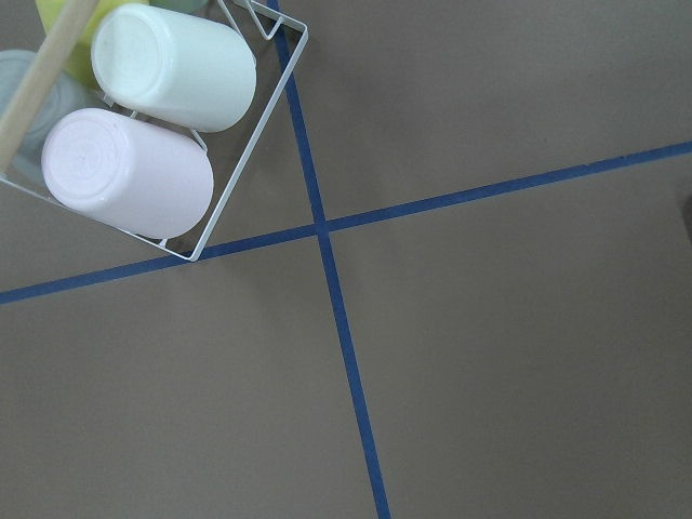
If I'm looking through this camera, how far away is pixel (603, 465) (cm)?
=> Roughly 40.7cm
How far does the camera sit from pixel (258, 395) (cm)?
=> Roughly 41.6cm
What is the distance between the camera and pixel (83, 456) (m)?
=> Roughly 0.413m
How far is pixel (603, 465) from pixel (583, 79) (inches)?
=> Roughly 12.9in
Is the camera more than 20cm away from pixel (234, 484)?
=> Yep
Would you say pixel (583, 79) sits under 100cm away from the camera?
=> Yep
